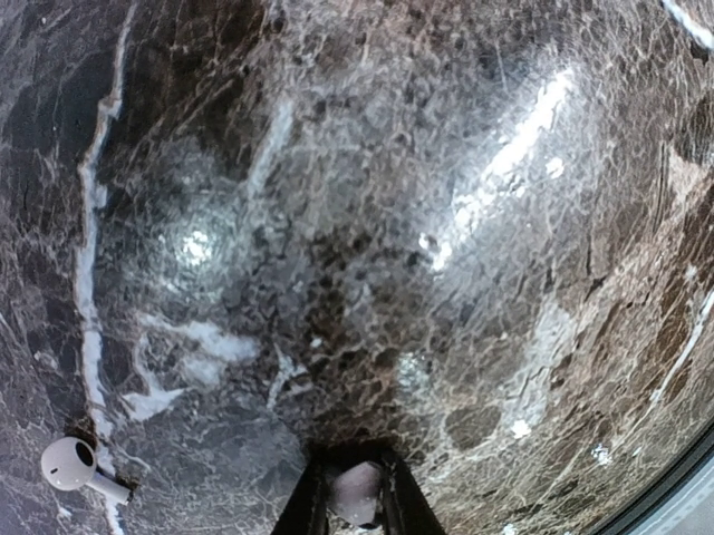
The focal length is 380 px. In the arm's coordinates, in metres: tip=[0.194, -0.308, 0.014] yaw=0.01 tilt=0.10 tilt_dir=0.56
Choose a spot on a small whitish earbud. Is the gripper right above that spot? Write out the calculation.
Small whitish earbud: pixel (357, 496)
Where the gripper would land: (356, 468)
Offset right in the picture ≈ -0.001 m
Offset up in the picture ≈ 0.004 m
Picture right, in the arm's axes = (cos(yaw), sin(yaw)) = (cos(0.01), sin(0.01)) = (1.000, 0.010)
Picture up, in the arm's axes = (-sin(yaw), cos(yaw)) = (-0.010, 1.000)
Move = offset right · picture right + offset up · picture up = -0.001 · (1.000, 0.010) + 0.004 · (-0.010, 1.000) = (-0.001, 0.004) m
Target = tip + move = (0.194, -0.308) + (-0.001, 0.004) = (0.193, -0.304) m
Distance to move = √((-0.001)² + 0.004²) = 0.004 m
Lined up (within 0.02 m)? 0.004 < 0.02, so yes
